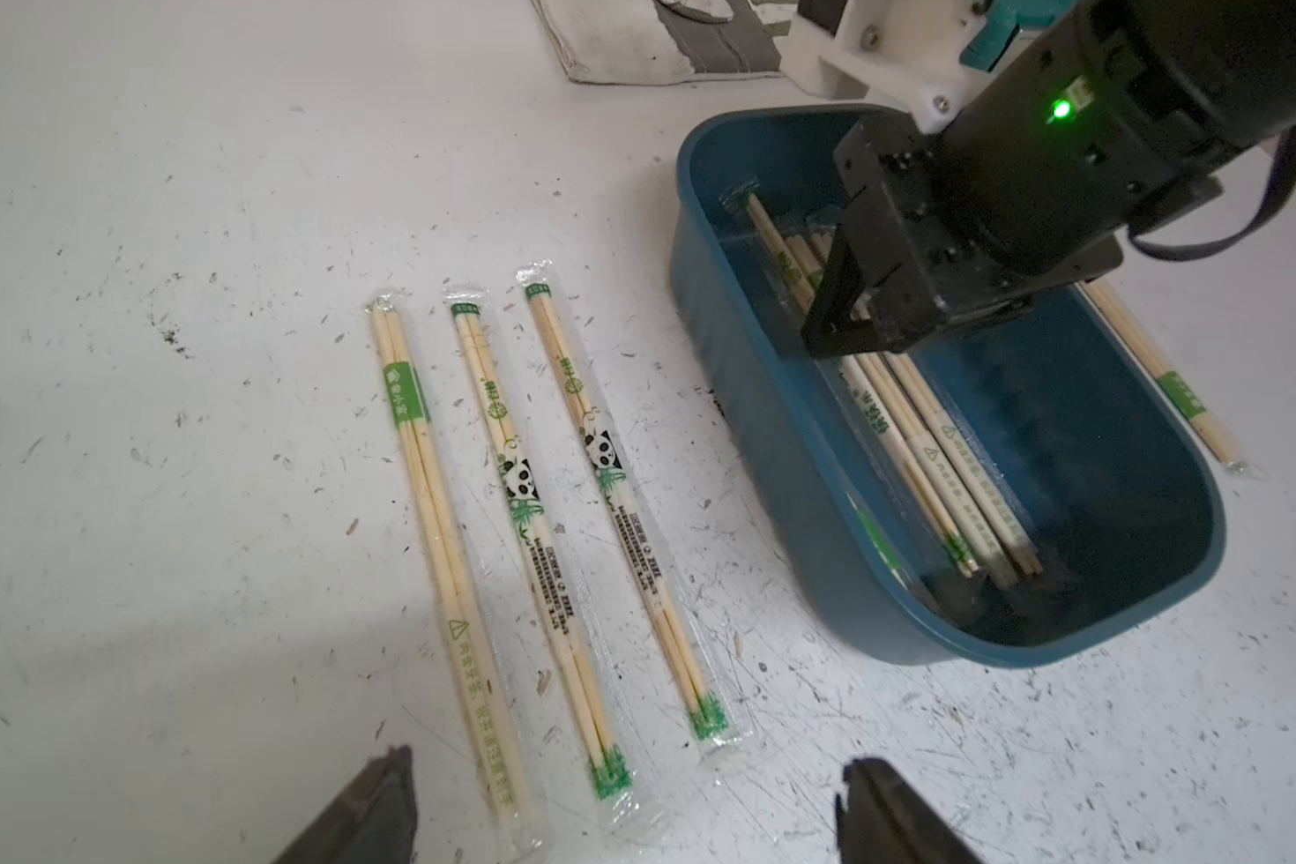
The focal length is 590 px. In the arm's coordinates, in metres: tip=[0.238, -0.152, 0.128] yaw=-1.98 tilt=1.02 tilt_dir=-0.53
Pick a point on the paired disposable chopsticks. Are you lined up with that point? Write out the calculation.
Paired disposable chopsticks: at (518, 477)
Spot straight below the gripper: (562, 810)
Error right in the picture: about -0.025 m
Error up in the picture: about 0.110 m
Picture right, in the arm's axes = (cos(yaw), sin(yaw)) = (cos(-1.98), sin(-1.98)) = (-0.398, -0.917)
Picture up, in the arm's axes = (-sin(yaw), cos(yaw)) = (0.917, -0.398)
Move = error right * picture right + error up * picture up = -0.025 * (-0.398, -0.917) + 0.110 * (0.917, -0.398) = (0.111, -0.021) m
Goal = tip + move = (0.238, -0.152) + (0.111, -0.021) = (0.349, -0.173) m
Distance to move = sqrt(0.111^2 + (-0.021)^2) = 0.113 m
Lined up (within 0.02 m)? 0.113 >= 0.02, so no
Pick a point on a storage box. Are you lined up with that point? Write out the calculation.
Storage box: at (786, 512)
Spot straight below the gripper: (562, 810)
Error right in the picture: about 0.081 m
Error up in the picture: about 0.096 m
Picture right, in the arm's axes = (cos(yaw), sin(yaw)) = (cos(-1.98), sin(-1.98)) = (-0.398, -0.917)
Picture up, in the arm's axes = (-sin(yaw), cos(yaw)) = (0.917, -0.398)
Move = error right * picture right + error up * picture up = 0.081 * (-0.398, -0.917) + 0.096 * (0.917, -0.398) = (0.056, -0.112) m
Goal = tip + move = (0.238, -0.152) + (0.056, -0.112) = (0.294, -0.264) m
Distance to move = sqrt(0.056^2 + (-0.112)^2) = 0.125 m
Lined up (within 0.02 m)? 0.125 >= 0.02, so no
